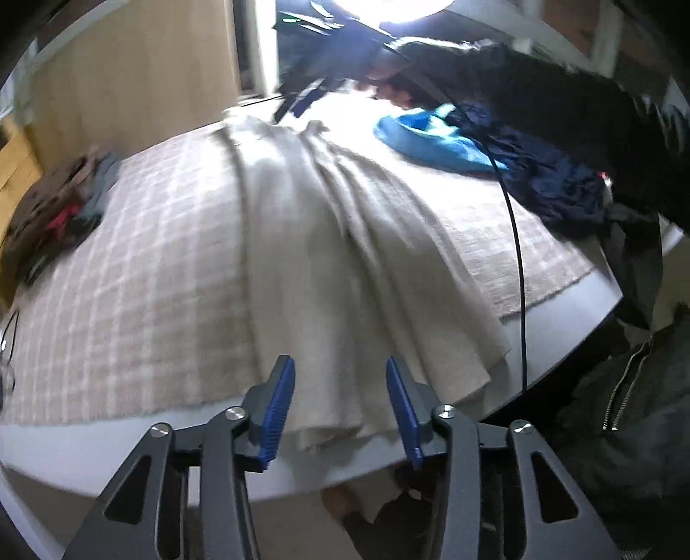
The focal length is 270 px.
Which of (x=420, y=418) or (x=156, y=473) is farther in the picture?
(x=420, y=418)

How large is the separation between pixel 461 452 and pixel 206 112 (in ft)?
2.105

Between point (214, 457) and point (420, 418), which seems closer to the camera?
point (214, 457)

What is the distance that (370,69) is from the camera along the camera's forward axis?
0.627ft

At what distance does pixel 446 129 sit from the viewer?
1.221 feet

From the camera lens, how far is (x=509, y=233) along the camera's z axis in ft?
0.870

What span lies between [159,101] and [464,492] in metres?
0.664

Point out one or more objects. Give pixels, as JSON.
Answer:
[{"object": "black cable", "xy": [521, 275]}]

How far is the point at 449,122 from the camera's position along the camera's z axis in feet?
1.272

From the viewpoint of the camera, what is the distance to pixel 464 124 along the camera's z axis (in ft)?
1.239

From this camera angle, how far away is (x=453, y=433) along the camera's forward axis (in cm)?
6.8

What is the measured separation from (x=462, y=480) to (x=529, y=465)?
0.023 meters

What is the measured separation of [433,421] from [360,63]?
28.9 cm

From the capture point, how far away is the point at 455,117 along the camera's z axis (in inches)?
15.21

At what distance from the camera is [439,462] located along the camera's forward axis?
6.6cm

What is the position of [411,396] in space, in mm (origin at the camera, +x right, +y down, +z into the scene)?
(25, 38, 90)

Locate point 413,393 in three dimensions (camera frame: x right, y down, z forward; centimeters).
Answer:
(2.6, 3.8, 9.1)
